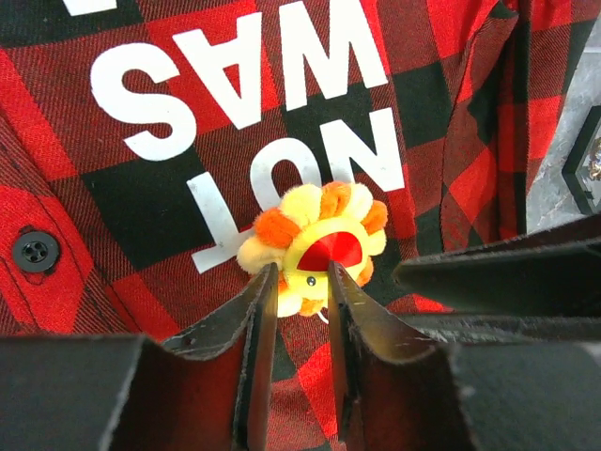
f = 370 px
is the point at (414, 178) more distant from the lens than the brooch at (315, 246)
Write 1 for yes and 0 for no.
1

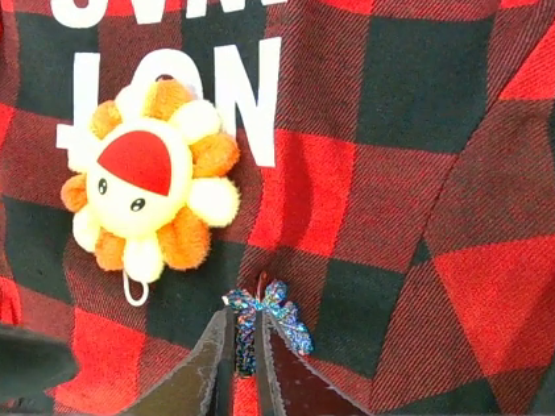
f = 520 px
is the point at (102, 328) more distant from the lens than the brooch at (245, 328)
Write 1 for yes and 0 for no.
1

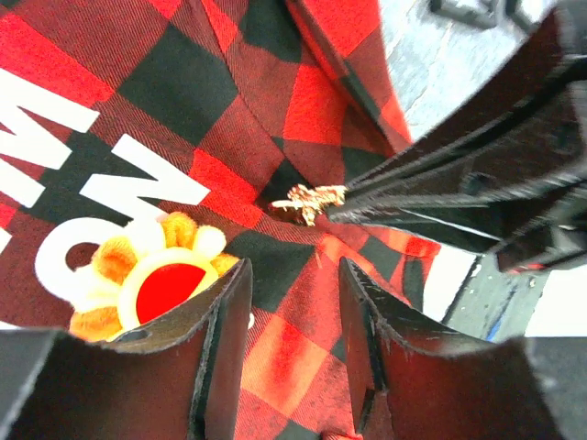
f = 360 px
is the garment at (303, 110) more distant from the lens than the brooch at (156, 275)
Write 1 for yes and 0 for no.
1

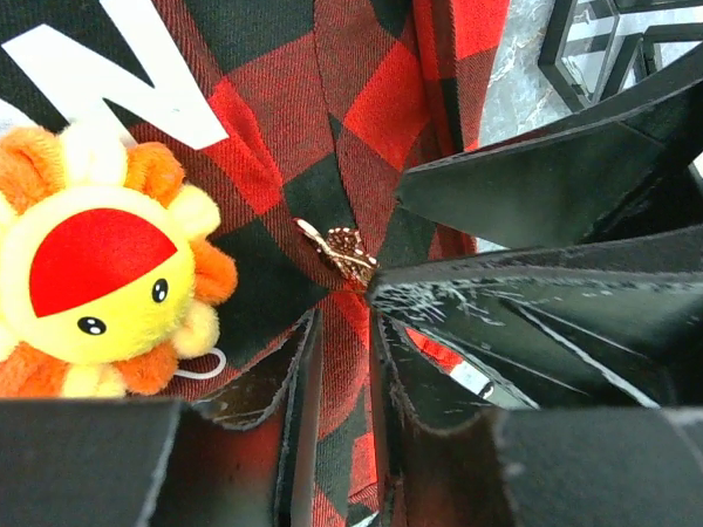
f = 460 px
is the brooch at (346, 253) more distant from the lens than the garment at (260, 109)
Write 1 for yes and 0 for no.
1

